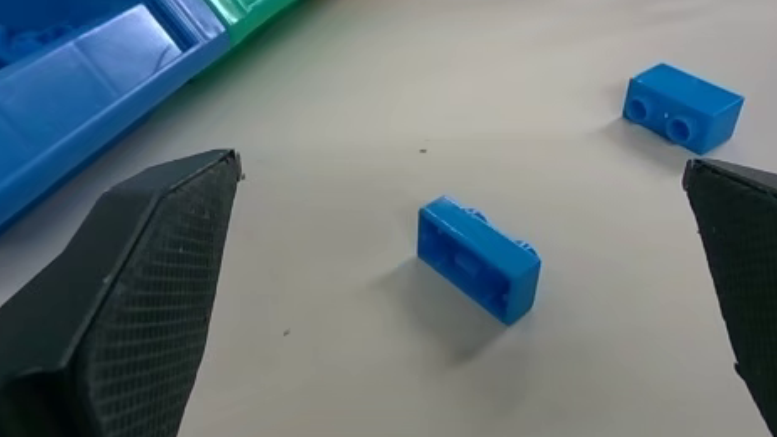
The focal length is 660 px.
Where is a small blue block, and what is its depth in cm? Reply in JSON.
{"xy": [692, 111], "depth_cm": 21.2}
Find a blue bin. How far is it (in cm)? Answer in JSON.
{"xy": [121, 24], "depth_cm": 18.6}
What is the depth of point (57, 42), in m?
0.17
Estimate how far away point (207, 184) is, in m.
0.09
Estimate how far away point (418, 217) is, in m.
0.17
